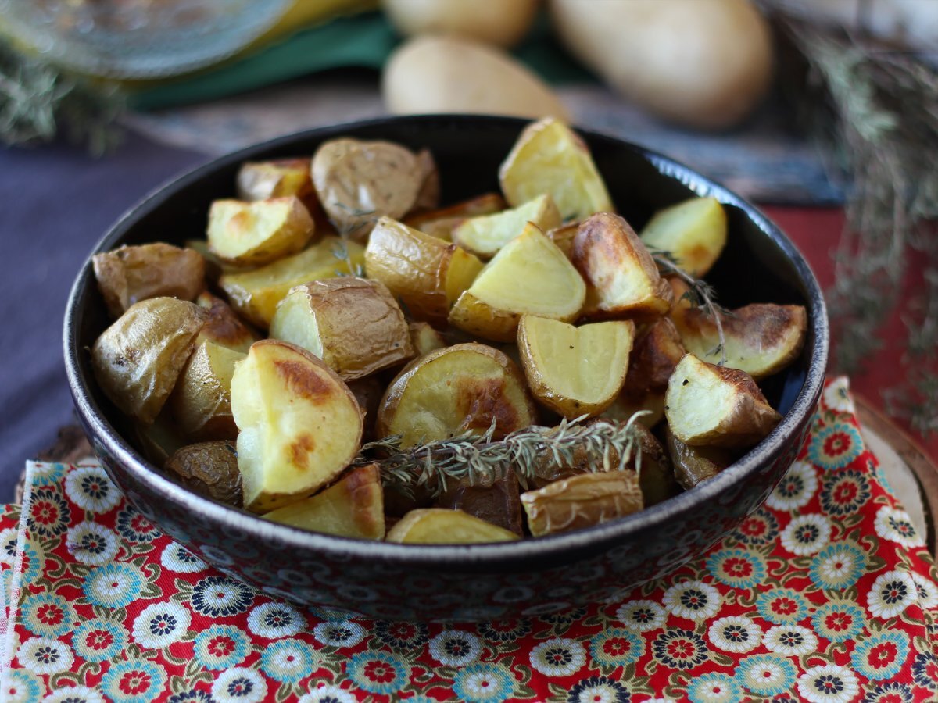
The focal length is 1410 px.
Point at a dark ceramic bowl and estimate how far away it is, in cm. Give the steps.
Location: (464, 565)
Endpoints: (93, 436), (819, 380)
Span in pixels = √((819 − 93)² + (436 − 380)²) = 728 px
True span ≈ 19.9 cm
Distance = focal length × true span / span in pixels = 1410 × 19.9 / 728 = 38.5 cm
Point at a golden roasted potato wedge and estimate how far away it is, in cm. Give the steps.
Location: (291, 423)
Endpoints: (289, 343), (292, 501)
Span in pixels = √((292 − 289)² + (501 − 343)²) = 158 px
True span ≈ 4.3 cm
Distance = focal length × true span / span in pixels = 1410 × 4.3 / 158 = 38.4 cm
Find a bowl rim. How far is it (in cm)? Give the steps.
Location: (445, 553)
Endpoints: (69, 379), (822, 384)
Span in pixels = √((822 − 69)² + (384 − 379)²) = 753 px
True span ≈ 20.5 cm
Distance = focal length × true span / span in pixels = 1410 × 20.5 / 753 = 38.4 cm
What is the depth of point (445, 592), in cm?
36.8
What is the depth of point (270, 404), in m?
0.386
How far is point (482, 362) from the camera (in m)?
0.415
